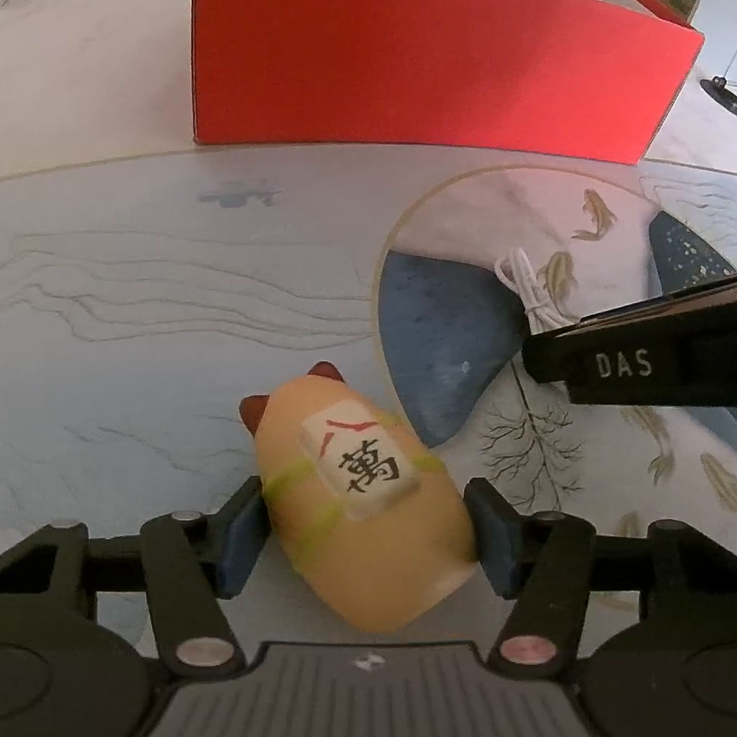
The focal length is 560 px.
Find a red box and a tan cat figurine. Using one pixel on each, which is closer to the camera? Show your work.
Red box: pixel (313, 45), depth ~ 21.5 cm
Tan cat figurine: pixel (371, 516), depth ~ 11.8 cm
Depths: 11.8 < 21.5
Answer: tan cat figurine
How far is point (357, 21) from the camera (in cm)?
20.8
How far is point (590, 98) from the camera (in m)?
0.263
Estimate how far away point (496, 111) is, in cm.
26.5
